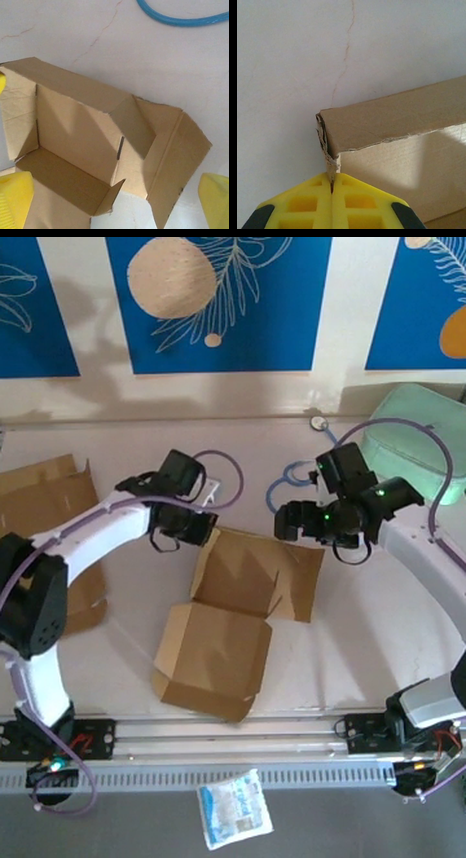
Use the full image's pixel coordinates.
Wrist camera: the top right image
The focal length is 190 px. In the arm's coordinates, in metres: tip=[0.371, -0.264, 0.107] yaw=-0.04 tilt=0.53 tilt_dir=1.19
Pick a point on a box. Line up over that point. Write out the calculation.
Box: pixel (405, 114)
Going straight down, the gripper lands at: (315, 155)
Gap right in the image: about 0.046 m
Gap up in the image: about 0.035 m
Image right, in the arm's axes = (cos(yaw), sin(yaw)) = (cos(-0.04), sin(-0.04)) = (0.999, -0.040)
Image up, in the arm's axes = (-sin(yaw), cos(yaw)) = (0.040, 0.999)
Move = gap right * image right + gap up * image up = 0.046 * (0.999, -0.040) + 0.035 * (0.040, 0.999) = (0.047, 0.033) m
New position = tip + move = (0.371, -0.264) + (0.047, 0.033) = (0.418, -0.231) m
Length of the move = sqrt(0.047^2 + 0.033^2) = 0.057 m
Already lined up (within 0.02 m)? 0.057 >= 0.02, so no
